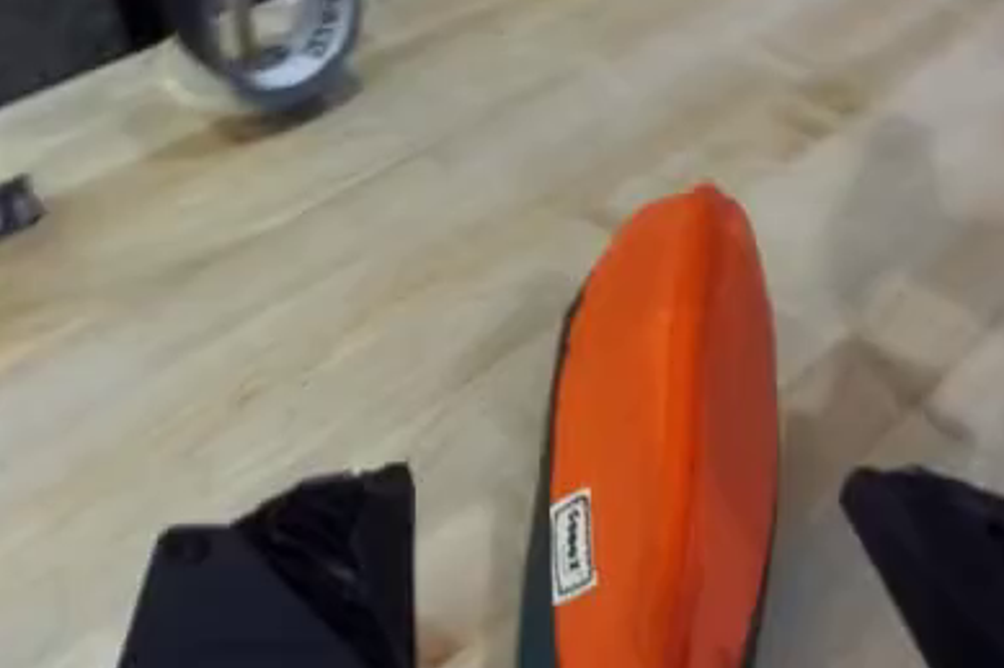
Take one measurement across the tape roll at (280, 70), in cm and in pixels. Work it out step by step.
Actual size ≈ 9.5 cm
Edges: (176, 28), (357, 28)
Size in pixels = 357 - 176 = 181 px
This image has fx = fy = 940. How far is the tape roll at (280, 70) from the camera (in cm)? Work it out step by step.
Distance = focal length * actual size / size in pixels = 940 * 9.5 / 181 = 49.3 cm
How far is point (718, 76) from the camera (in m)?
0.562
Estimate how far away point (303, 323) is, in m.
0.432
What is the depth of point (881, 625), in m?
0.350
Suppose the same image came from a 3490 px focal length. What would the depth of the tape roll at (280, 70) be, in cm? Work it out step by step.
Distance = focal length * actual size / size in pixels = 3490 * 9.5 / 181 = 183.2 cm
